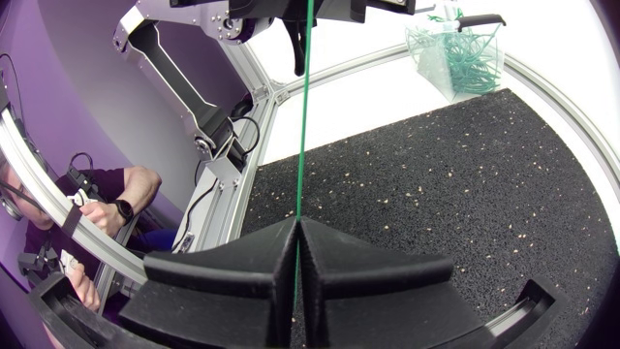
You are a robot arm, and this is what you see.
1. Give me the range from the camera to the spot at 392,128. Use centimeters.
around 37.2 centimeters
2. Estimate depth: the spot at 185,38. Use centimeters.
around 176.7 centimeters
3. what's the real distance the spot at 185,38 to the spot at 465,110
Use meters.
around 2.392 meters
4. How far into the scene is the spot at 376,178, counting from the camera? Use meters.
around 0.312 meters
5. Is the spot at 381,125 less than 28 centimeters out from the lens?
no
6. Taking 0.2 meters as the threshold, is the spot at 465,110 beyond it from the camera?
yes
